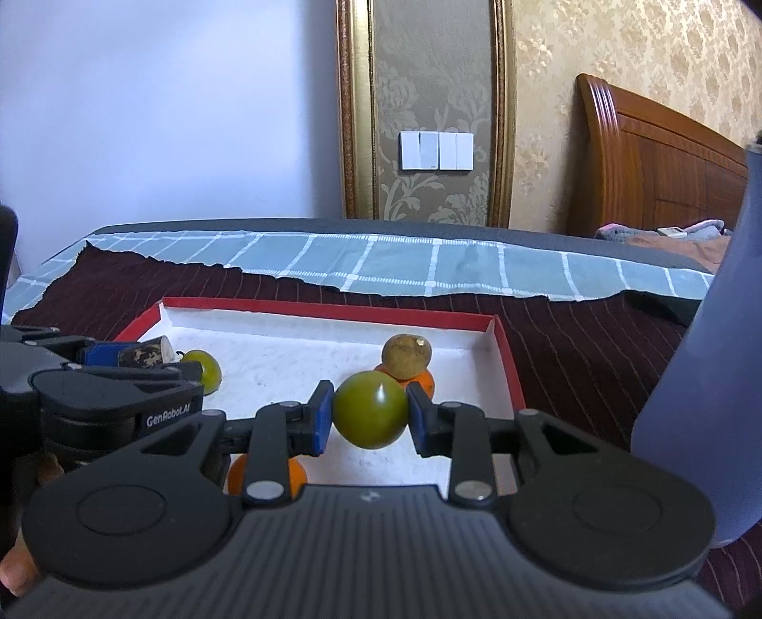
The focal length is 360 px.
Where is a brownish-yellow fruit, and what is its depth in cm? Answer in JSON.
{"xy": [406, 355], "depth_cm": 20.6}
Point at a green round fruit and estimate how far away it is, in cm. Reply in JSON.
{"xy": [369, 403], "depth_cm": 12.3}
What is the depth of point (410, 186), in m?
0.796
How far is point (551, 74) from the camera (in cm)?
70.8
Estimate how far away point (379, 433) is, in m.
0.122
